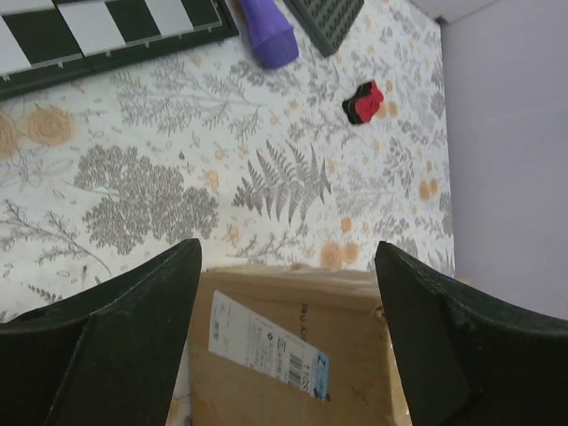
Compute the distance between the fingertips and the box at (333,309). Give it in meters. Roughly is fine. Tell me briefly.
Around 0.07 metres, I'd say.

